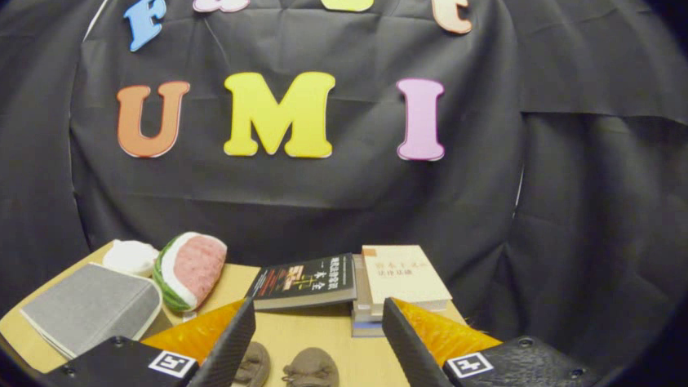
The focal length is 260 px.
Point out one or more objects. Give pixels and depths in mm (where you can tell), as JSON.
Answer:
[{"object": "white round cushion", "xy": [131, 256], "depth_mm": 519}, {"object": "light wooden desk", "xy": [363, 375], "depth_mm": 373}, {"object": "watermelon-slice plush toy", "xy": [193, 269], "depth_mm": 528}, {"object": "grey fabric storage box", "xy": [90, 307]}]

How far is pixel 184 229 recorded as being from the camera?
81.6cm

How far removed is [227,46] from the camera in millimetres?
679

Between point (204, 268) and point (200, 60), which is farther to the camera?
point (200, 60)

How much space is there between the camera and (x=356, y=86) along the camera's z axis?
771 millimetres

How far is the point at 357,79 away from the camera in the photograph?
0.766 meters

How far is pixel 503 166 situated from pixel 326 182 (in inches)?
25.04

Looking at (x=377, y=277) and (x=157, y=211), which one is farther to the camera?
(x=157, y=211)

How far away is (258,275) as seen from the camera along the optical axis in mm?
652

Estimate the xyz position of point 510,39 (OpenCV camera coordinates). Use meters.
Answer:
(0.693, -0.699, 0.711)

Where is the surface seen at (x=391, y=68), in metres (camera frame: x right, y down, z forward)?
(0.162, -0.470, 0.764)

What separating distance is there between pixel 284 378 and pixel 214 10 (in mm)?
1191

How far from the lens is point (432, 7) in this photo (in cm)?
71.0

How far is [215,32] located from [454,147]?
952 millimetres

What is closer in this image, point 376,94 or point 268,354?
point 268,354

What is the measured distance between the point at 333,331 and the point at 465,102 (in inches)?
34.80

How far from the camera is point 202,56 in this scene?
0.674m

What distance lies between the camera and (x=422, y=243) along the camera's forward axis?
35.30 inches
